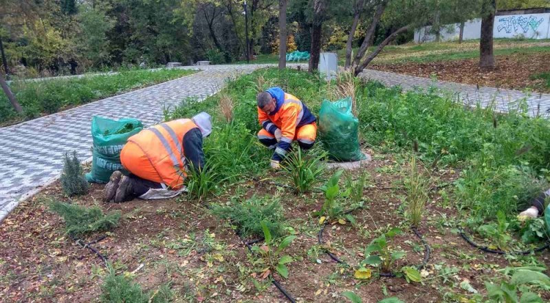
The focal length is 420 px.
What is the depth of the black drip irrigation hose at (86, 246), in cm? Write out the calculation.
Opposite edges: (69, 234), (107, 260)
Actual span ≈ 38.7 cm
Apparent span = √((107 − 69)² + (260 − 234)²) = 46 px
Distance from the camera = focal length × actual span ÷ apparent span = 420 × 38.7 ÷ 46 = 353.3 cm
